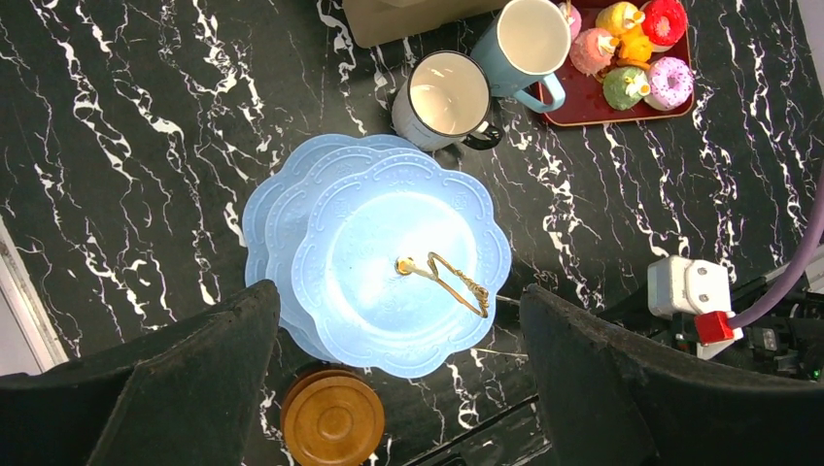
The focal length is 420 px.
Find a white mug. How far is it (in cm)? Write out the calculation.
Location: (441, 101)
Endpoints: (394, 102), (489, 100)
Size in pixels = √((489 − 394)² + (102 − 100)²) = 95 px
True size ≈ 10.0 cm
Distance = focal length × true size ÷ size in pixels = 420 × 10.0 ÷ 95 = 44.2 cm
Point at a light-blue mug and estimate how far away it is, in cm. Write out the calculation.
Location: (522, 49)
Endpoints: (473, 49), (564, 58)
Size in pixels = √((564 − 473)² + (58 − 49)²) = 91 px
True size ≈ 9.7 cm
Distance = focal length × true size ÷ size in pixels = 420 × 9.7 ÷ 91 = 44.8 cm
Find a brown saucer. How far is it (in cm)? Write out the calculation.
Location: (333, 421)
Endpoints: (285, 419), (384, 419)
Size in pixels = 384 − 285 = 99 px
True size ≈ 10.9 cm
Distance = focal length × true size ÷ size in pixels = 420 × 10.9 ÷ 99 = 46.2 cm
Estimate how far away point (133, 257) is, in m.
0.446
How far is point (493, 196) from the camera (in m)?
0.539
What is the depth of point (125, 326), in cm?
44.5
